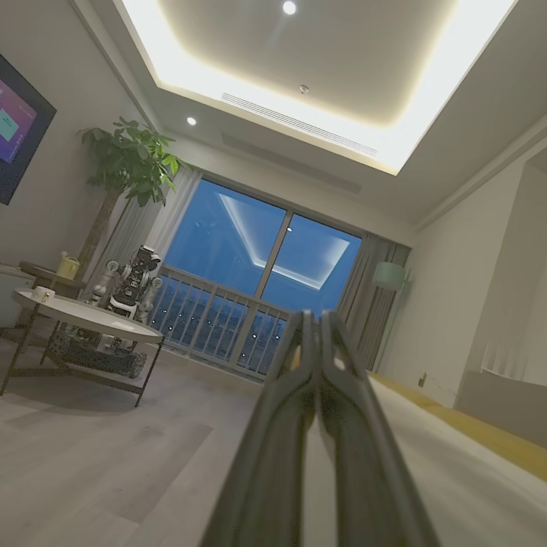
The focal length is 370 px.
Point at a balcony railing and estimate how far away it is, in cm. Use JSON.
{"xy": [216, 324], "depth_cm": 356.4}
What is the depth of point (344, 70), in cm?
236.5
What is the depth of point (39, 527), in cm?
96.1
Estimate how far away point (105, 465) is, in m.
1.396
